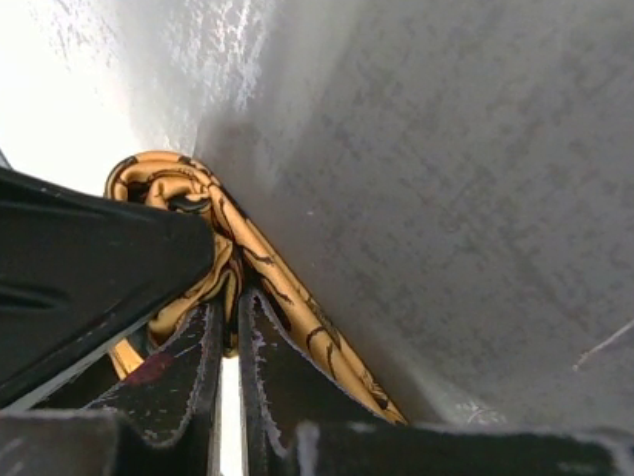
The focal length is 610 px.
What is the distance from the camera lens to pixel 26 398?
3.85 inches

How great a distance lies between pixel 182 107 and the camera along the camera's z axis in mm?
132

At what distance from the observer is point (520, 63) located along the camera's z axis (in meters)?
0.067

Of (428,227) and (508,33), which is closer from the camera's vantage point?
(508,33)

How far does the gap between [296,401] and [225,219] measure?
61 mm

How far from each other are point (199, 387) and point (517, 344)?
0.046 m

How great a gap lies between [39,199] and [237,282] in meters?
0.047

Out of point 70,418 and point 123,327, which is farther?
point 123,327

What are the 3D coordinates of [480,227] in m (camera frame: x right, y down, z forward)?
(0.022, -0.002, 0.084)

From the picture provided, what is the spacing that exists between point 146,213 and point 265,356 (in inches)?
1.65

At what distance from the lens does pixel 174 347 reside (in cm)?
10.1

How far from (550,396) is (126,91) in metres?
0.119

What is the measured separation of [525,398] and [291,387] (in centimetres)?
3.6

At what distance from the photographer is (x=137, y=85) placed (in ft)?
0.473

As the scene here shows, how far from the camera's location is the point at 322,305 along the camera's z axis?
130 mm

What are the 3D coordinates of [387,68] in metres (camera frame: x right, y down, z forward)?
(0.009, -0.023, 0.081)

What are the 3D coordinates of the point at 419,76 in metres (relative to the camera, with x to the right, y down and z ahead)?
(0.013, -0.021, 0.078)

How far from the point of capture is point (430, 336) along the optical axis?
10.6cm

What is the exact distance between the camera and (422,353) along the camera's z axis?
111mm

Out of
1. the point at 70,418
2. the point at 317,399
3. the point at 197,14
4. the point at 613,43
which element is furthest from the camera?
the point at 197,14

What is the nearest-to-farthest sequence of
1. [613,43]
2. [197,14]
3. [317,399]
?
[613,43], [317,399], [197,14]

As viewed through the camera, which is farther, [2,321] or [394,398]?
[394,398]

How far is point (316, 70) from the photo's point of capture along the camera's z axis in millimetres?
92
